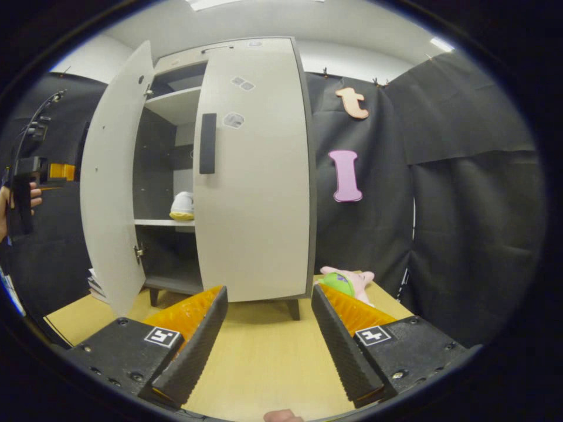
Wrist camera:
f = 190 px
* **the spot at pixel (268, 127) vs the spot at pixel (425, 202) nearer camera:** The spot at pixel (268, 127).
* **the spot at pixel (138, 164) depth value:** 46.7cm.
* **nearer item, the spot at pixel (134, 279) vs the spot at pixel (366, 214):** The spot at pixel (134, 279).
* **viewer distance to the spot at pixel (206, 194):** 35.4cm.
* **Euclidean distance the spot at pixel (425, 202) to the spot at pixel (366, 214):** 36.9cm.
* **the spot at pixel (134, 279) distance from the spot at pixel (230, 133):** 54.5cm.
